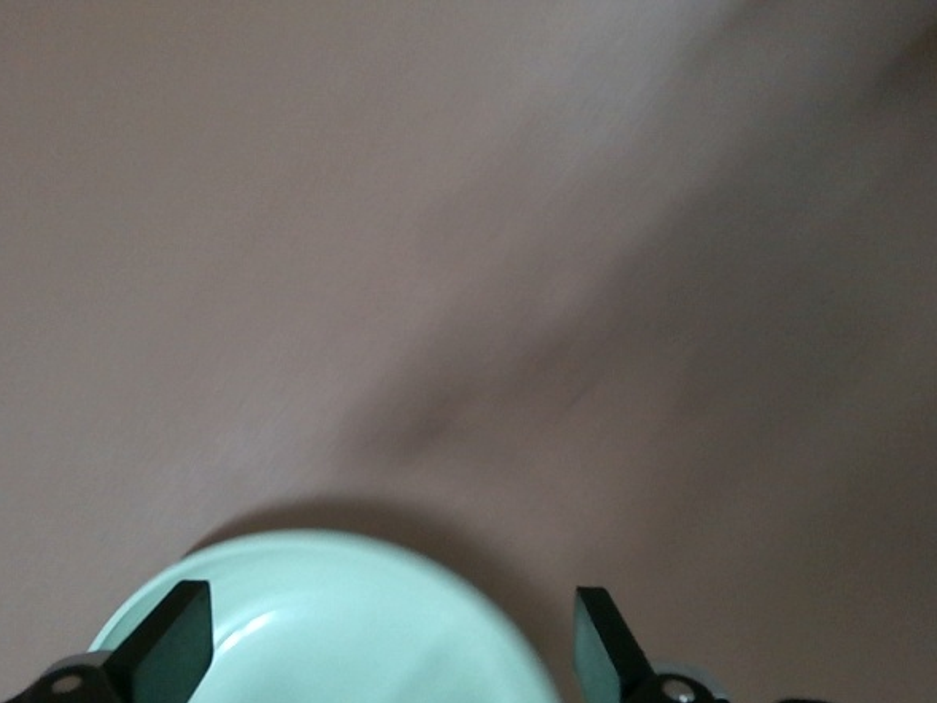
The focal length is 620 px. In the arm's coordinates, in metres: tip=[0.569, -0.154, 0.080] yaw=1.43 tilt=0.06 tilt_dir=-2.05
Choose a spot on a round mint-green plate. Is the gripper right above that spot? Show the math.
Round mint-green plate: pixel (358, 656)
Spot straight below the gripper: (419, 528)
Gap right in the picture ~ -0.026 m
Gap up in the picture ~ -0.052 m
Picture right, in the arm's axes = (cos(yaw), sin(yaw)) = (cos(1.43), sin(1.43)) = (0.140, 0.990)
Picture up, in the arm's axes = (-sin(yaw), cos(yaw)) = (-0.990, 0.140)
Move = gap right * picture right + gap up * picture up = -0.026 * (0.140, 0.990) + (-0.052) * (-0.990, 0.140) = (0.048, -0.033) m
New position = tip + move = (0.569, -0.154) + (0.048, -0.033) = (0.617, -0.187) m
Distance to move = sqrt(0.048**2 + (-0.033)**2) = 0.058 m
Lined up (within 0.02 m)? 0.058 >= 0.02, so no
